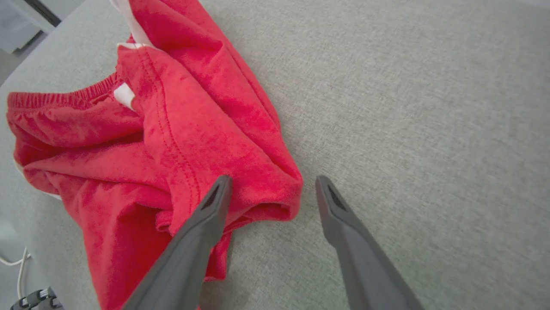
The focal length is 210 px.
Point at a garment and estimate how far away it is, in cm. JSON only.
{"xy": [171, 137], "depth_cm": 11.8}
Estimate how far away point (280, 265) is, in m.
0.125
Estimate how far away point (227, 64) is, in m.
0.144
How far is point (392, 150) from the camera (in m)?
0.137
